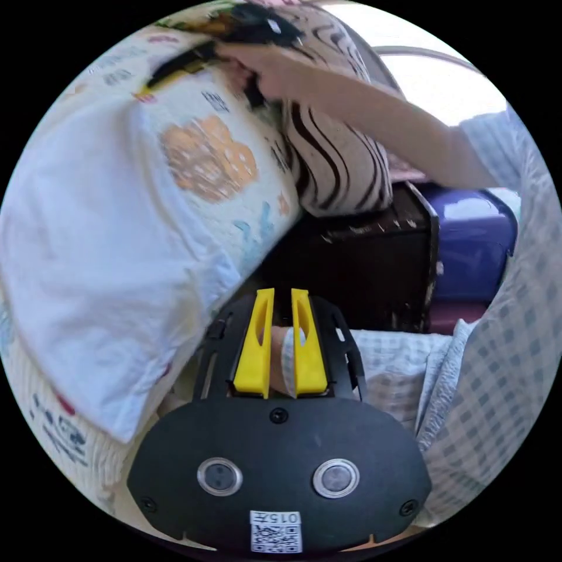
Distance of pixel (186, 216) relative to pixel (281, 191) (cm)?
Best guess: 24.5 cm.

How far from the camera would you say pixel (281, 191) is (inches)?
Estimated at 13.3 in.

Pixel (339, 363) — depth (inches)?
Approximately 2.7 in.

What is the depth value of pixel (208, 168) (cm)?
That's 18.3 cm.

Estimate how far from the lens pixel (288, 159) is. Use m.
Estimated at 0.357 m.

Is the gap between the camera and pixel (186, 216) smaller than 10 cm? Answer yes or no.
No.

